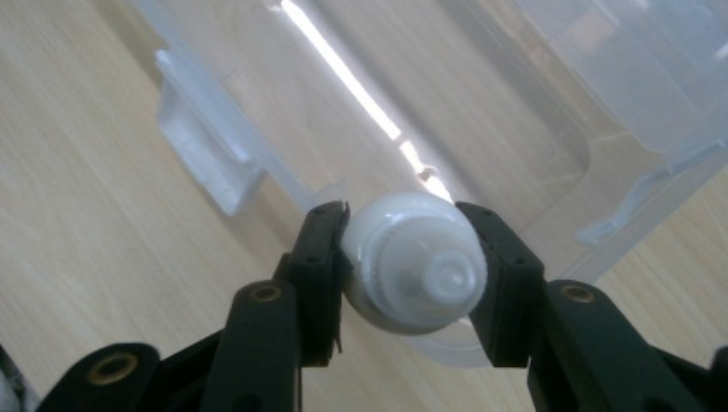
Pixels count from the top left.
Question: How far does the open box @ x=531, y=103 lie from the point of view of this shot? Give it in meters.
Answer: 0.263 meters

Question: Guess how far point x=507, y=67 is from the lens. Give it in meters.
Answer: 0.264 meters

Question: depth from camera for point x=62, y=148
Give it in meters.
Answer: 0.252 meters

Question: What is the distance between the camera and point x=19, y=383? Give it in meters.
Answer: 0.239 meters

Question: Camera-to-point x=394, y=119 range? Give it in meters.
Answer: 0.259 meters

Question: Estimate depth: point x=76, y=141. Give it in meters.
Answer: 0.252 meters

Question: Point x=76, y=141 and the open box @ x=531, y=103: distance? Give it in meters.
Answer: 0.316 meters

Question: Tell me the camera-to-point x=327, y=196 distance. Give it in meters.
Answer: 0.253 meters

